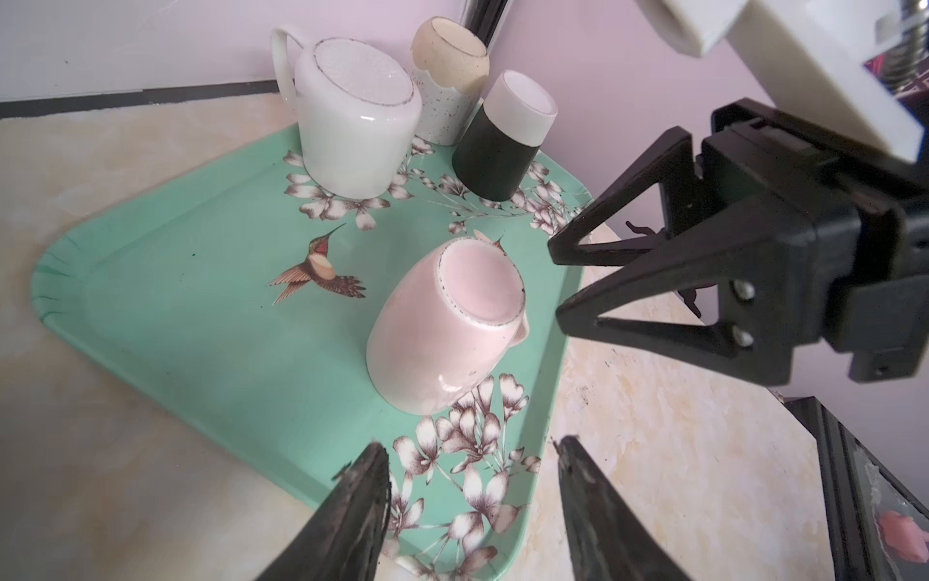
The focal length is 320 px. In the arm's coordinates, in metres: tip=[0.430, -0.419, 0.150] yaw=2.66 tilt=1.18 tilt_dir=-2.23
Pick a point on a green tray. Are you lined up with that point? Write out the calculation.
Green tray: pixel (153, 291)
Going straight down, the gripper lands at: (375, 511)
Error right in the image ≈ -0.150 m
Error up in the image ≈ 0.097 m
Image right, in the arm's axes = (cos(yaw), sin(yaw)) = (cos(2.66), sin(2.66)) = (-0.886, 0.463)
Image up, in the arm's axes = (-sin(yaw), cos(yaw)) = (-0.463, -0.886)
Move = error right × image right + error up × image up = -0.150 × (-0.886, 0.463) + 0.097 × (-0.463, -0.886) = (0.088, -0.155) m
New position = tip + move = (0.430, -0.419) + (0.088, -0.155) = (0.518, -0.574) m
Distance to move = √(0.088² + (-0.155)²) = 0.178 m
Lined up (within 0.02 m)? 0.178 ≥ 0.02, so no
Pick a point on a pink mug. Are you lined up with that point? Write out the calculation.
Pink mug: pixel (450, 323)
Going straight down, the gripper lands at: (375, 511)
Error right in the image ≈ 0.004 m
Error up in the image ≈ 0.062 m
Image right, in the arm's axes = (cos(yaw), sin(yaw)) = (cos(2.66), sin(2.66)) = (-0.886, 0.463)
Image up, in the arm's axes = (-sin(yaw), cos(yaw)) = (-0.463, -0.886)
Move = error right × image right + error up × image up = 0.004 × (-0.886, 0.463) + 0.062 × (-0.463, -0.886) = (-0.032, -0.053) m
New position = tip + move = (0.430, -0.419) + (-0.032, -0.053) = (0.398, -0.472) m
Distance to move = √((-0.032)² + (-0.053)²) = 0.062 m
Lined up (within 0.02 m)? 0.062 ≥ 0.02, so no
